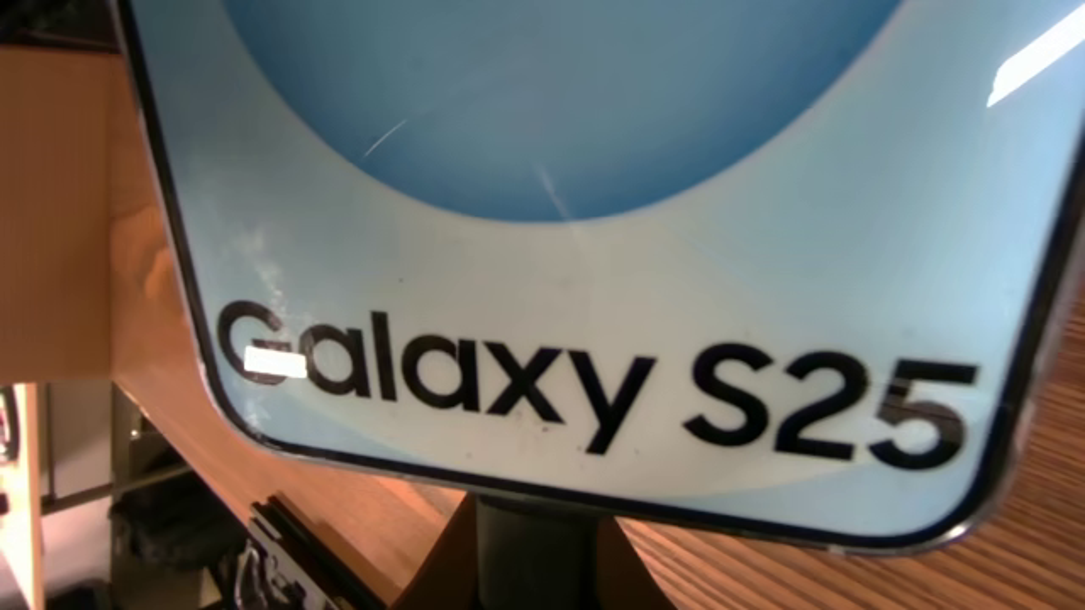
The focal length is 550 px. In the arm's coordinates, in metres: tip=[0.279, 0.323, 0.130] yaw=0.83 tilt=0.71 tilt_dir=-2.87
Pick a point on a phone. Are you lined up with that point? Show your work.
Phone: at (628, 256)
Going straight down, the gripper lands at: (755, 375)
Error right in the image ≈ 0.036 m, after correcting for the viewing angle (in raw pixels, the point is left of the landing spot)
Error up in the image ≈ 0.042 m
Image right, in the arm's axes = (cos(yaw), sin(yaw)) = (cos(0.83), sin(0.83)) = (0.675, 0.738)
Image up, in the arm's axes = (-sin(yaw), cos(yaw)) = (-0.738, 0.675)
Move = error right × image right + error up × image up = 0.036 × (0.675, 0.738) + 0.042 × (-0.738, 0.675) = (-0.007, 0.055) m
New position = tip + move = (0.279, 0.323) + (-0.007, 0.055) = (0.272, 0.378) m
Distance to move = √((-0.007)² + 0.055²) = 0.055 m
Lined up (within 0.02 m)? 0.055 ≥ 0.02, so no
